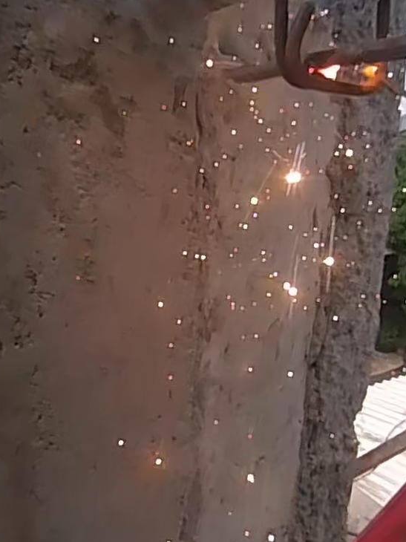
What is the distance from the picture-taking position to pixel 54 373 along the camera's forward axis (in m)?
0.497

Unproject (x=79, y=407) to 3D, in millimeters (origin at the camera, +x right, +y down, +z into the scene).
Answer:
(-116, 130, 515)

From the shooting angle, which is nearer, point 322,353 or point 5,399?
point 5,399

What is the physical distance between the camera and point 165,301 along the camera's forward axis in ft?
1.763

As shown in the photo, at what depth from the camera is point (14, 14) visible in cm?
42.2

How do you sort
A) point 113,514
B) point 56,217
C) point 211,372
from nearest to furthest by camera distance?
point 56,217
point 113,514
point 211,372

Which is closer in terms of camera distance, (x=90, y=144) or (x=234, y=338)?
(x=90, y=144)

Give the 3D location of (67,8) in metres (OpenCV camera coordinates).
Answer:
(-0.106, -0.207, 0.439)

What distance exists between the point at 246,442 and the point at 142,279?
0.304 meters

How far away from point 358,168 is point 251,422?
42.6cm

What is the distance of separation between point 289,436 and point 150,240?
0.455m

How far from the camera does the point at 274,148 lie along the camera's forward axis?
619 millimetres

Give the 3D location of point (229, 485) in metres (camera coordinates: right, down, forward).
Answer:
(0.035, 0.274, 0.679)

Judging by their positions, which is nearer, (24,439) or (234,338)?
(24,439)

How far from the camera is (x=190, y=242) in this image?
541mm

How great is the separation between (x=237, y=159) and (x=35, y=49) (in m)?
0.229

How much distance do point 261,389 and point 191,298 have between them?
0.221m

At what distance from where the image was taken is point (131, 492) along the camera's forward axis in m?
0.560

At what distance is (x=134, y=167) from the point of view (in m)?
0.496

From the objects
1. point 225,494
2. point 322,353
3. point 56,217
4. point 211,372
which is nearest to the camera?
point 56,217

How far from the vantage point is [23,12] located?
0.425m

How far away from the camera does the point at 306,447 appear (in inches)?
34.27

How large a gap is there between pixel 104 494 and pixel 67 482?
4.4 centimetres
